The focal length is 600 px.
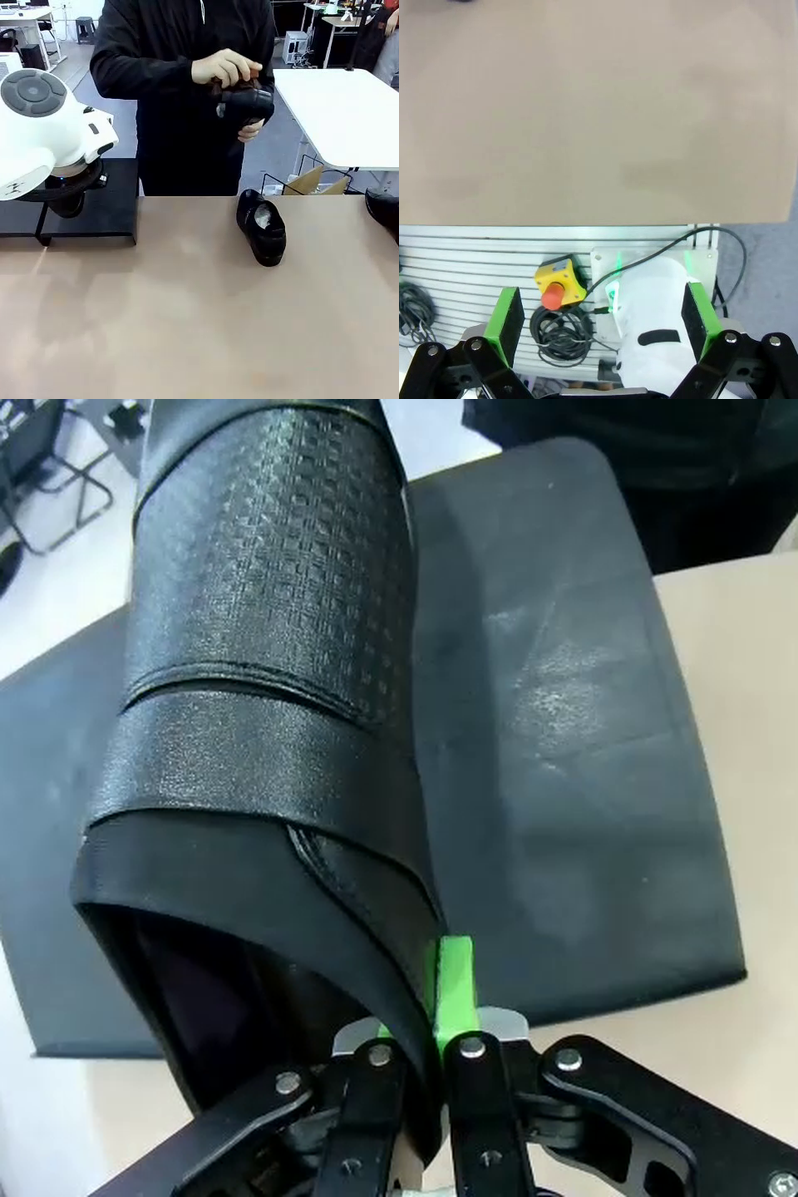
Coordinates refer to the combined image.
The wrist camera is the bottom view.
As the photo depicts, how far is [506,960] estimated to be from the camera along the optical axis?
251mm

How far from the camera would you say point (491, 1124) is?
0.273 ft

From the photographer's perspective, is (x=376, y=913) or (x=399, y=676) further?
(x=399, y=676)

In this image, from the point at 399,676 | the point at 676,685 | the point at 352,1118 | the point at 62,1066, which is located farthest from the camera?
the point at 62,1066

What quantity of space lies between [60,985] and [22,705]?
0.593 feet

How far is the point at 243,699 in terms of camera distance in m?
0.11

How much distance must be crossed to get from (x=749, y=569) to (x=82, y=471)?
3.09 meters

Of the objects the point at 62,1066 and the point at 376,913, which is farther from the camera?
the point at 62,1066

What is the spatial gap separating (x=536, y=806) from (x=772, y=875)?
0.483ft

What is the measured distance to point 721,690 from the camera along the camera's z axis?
0.30 m

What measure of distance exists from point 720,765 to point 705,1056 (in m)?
0.16

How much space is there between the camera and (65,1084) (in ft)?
5.30

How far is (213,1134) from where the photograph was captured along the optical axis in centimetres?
8.6

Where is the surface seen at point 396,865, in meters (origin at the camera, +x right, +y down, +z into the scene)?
(-0.001, 0.013, 0.117)

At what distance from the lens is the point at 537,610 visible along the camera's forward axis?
0.24m

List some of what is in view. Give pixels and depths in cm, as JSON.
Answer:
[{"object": "textured black dress shoe", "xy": [274, 715], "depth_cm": 10.8}, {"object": "stand", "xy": [588, 767], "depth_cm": 23.8}]

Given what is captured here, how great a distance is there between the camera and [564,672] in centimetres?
24.0

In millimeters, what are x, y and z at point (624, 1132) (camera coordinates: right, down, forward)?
(37, 55, 84)
